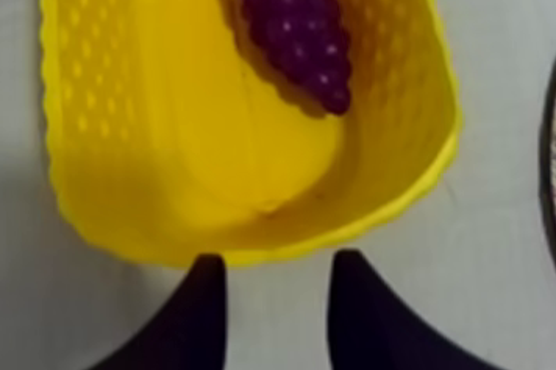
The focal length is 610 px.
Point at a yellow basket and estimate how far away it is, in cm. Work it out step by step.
Location: (85, 83)
Opposite edges: (40, 63), (446, 44)
Span in the image = √((446 - 40)² + (63 - 44)²) = 406 px
Actual span ≈ 19.8 cm
Depth = focal length · actual span / span in the image = 610 · 19.8 / 406 = 29.7 cm
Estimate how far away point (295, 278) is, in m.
0.368
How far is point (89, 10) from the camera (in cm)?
34.2
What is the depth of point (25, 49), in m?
0.403
